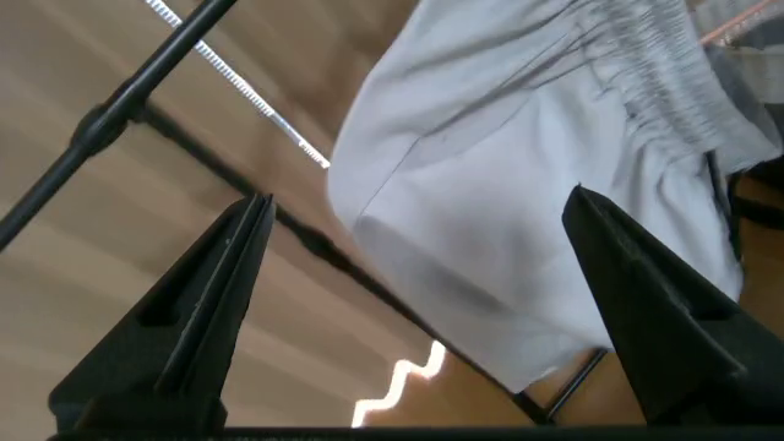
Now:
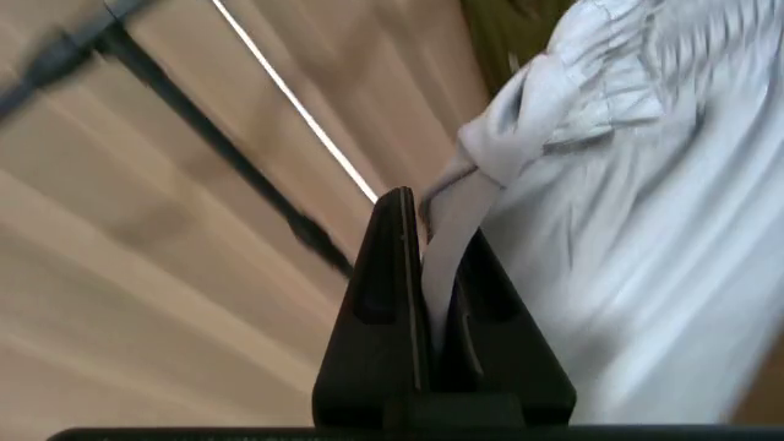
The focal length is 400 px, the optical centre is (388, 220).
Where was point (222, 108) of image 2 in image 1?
[227, 144]
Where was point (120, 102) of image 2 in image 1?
[140, 151]
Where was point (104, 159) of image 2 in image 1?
[132, 202]
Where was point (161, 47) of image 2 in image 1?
[169, 99]
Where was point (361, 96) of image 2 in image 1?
[348, 116]
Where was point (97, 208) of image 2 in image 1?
[130, 245]
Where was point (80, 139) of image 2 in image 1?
[110, 187]
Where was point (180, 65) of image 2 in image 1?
[187, 112]
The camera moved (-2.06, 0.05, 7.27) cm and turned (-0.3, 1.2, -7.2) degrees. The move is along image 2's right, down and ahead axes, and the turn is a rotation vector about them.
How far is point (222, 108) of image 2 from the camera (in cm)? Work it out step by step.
In image 1: (227, 144)
Lens distortion: small
Corrected for the turn = (227, 144) rotated by (0.3, -1.2, 7.2) degrees = (228, 121)
Parallax in y = 121 - 108 = 13 px
Pixels from centre = 121 - 220 = -99 px
Depth = (focal length * move down - pixels from centre * move ahead) / parallax = (400 * 0.05 - (-99) * 7.27) / 13 = (20 - (-719.73)) / 13 = 739.73 / 13 = 56.9 cm
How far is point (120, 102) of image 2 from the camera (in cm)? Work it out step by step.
In image 1: (140, 151)
Lens distortion: small
Corrected for the turn = (140, 151) rotated by (0.3, -1.2, 7.2) degrees = (139, 116)
Parallax in x = 139 - 120 = 19 px
Pixels from centre = 139 - 388 = -249 px
Depth = (focal length * move right - pixels from centre * move ahead) / parallax = (400 * (-2.06) - (-249) * 7.27) / 19 = (-824 - (-1810.23)) / 19 = 986.23 / 19 = 51.9 cm
